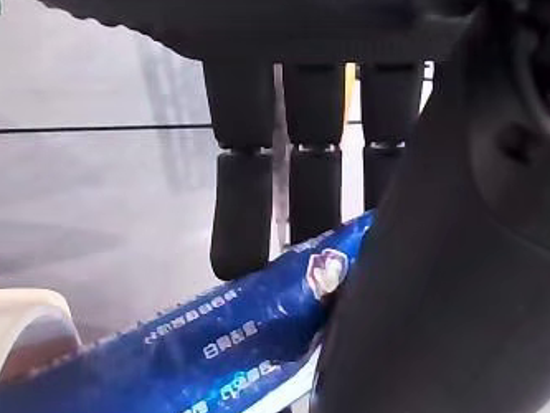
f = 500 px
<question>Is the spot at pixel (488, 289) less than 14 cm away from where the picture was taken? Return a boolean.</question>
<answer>true</answer>
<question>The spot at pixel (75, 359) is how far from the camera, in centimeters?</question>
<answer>around 10.6 cm</answer>
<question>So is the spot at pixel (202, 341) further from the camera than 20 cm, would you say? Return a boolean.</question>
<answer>false</answer>
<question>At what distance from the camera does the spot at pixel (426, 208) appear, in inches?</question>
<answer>around 2.4 in</answer>
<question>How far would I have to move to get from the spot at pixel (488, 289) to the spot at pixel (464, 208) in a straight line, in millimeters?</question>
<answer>around 11 mm</answer>
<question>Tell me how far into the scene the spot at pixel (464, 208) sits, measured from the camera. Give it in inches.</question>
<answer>around 2.2 in</answer>
